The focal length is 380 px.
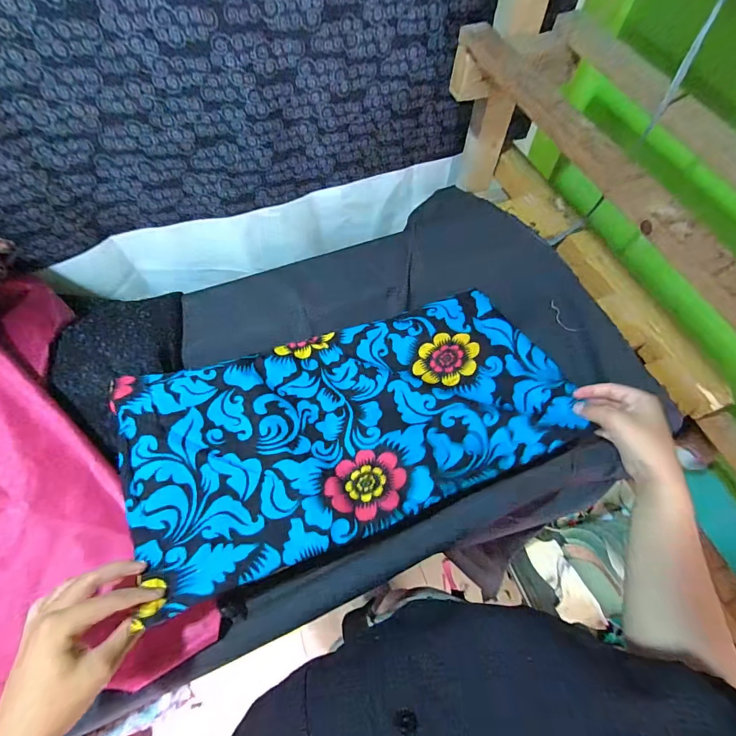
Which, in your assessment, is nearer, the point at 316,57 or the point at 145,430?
the point at 145,430

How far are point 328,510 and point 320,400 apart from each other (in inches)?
5.31

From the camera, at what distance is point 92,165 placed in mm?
568

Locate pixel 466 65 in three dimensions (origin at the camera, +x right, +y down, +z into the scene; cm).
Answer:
(13.6, -41.7, 52.4)

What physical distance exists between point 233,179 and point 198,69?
0.157m

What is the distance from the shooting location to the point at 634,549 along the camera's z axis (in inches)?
14.84

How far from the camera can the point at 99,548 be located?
39.5 cm

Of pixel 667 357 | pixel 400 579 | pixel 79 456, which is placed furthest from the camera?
pixel 400 579

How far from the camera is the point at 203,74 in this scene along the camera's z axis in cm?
51.2

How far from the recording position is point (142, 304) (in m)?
0.554

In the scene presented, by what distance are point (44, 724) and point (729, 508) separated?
973 mm

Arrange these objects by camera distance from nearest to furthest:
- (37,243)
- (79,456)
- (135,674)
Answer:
(135,674)
(79,456)
(37,243)

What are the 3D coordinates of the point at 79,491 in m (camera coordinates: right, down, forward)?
(-0.311, 0.133, 0.409)

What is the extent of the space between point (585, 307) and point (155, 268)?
0.776 m

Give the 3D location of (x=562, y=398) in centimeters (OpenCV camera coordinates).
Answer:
(23.4, 3.7, 45.7)

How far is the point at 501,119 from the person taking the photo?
0.643 metres

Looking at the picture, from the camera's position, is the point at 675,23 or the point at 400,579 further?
the point at 400,579

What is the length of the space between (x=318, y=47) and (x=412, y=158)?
26.7 centimetres

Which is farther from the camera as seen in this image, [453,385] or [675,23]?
[675,23]

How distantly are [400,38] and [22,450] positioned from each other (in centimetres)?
73.7

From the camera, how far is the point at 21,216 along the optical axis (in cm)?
56.9

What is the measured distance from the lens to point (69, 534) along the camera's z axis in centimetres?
39.5

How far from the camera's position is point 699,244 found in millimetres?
342
